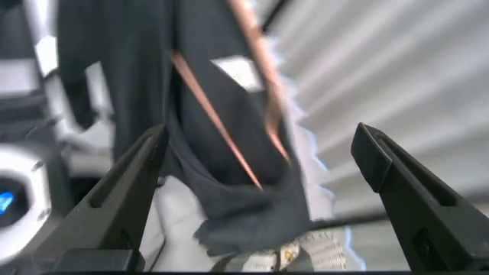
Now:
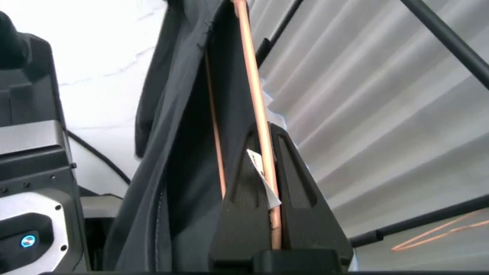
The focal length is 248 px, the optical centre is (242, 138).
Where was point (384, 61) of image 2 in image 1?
[415, 24]
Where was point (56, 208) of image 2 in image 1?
[35, 165]
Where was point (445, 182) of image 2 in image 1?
[460, 161]
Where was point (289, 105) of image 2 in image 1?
[301, 68]
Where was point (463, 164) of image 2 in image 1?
[485, 145]
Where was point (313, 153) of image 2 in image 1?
[321, 122]
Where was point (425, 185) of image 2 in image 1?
[437, 163]
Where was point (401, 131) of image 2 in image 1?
[421, 105]
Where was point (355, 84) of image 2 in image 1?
[377, 49]
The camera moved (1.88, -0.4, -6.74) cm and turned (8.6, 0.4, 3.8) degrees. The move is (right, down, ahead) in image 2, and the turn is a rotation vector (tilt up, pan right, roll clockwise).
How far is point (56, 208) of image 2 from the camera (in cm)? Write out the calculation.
Same point in image 1: (35, 165)
Lens distortion: small
Corrected for the turn = (35, 165) rotated by (-8.6, -0.4, -3.8) degrees = (29, 218)
Disparity in x = 29 − 56 = -27 px
Pixels from centre = 29 − 242 = -213 px
Depth = (focal length × move right − pixels from centre × move ahead) ÷ disparity = (248 × 1.88 − (-213) × (-6.74)) ÷ (-27) = (466.24 − 1435.62) ÷ (-27) = -969.38 ÷ (-27) = 35.9 cm
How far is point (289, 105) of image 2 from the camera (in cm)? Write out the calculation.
Same point in image 1: (301, 68)
Lens distortion: small
Corrected for the turn = (301, 68) rotated by (-8.6, -0.4, -3.8) degrees = (294, 103)
Disparity in x = 294 − 289 = 5 px, too small to triangulate
Depth by eye ≈ 172.8 cm
